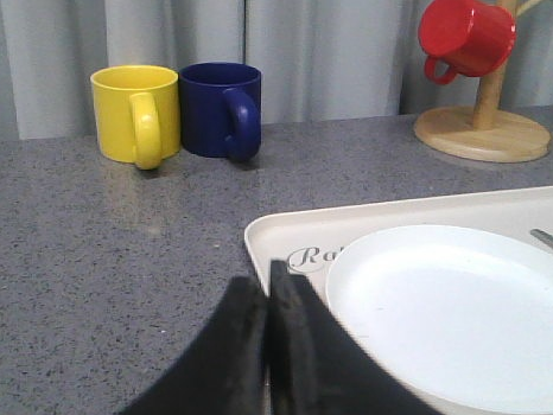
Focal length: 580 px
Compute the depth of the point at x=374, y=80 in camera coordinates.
From the lens, the point at x=374, y=80 is about 0.716 m away.

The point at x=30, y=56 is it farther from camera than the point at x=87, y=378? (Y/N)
Y

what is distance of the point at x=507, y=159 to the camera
The depth of the point at x=507, y=159 is 0.623 m.

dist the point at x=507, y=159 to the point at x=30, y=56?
The real-world distance between the point at x=507, y=159 and the point at x=30, y=56 is approximately 0.517 m.

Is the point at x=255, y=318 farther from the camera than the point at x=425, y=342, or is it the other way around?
Given the point at x=255, y=318 and the point at x=425, y=342, the farther one from the lens is the point at x=425, y=342.

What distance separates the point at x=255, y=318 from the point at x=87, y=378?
The direct distance between the point at x=255, y=318 and the point at x=87, y=378 works out to 0.271 m.

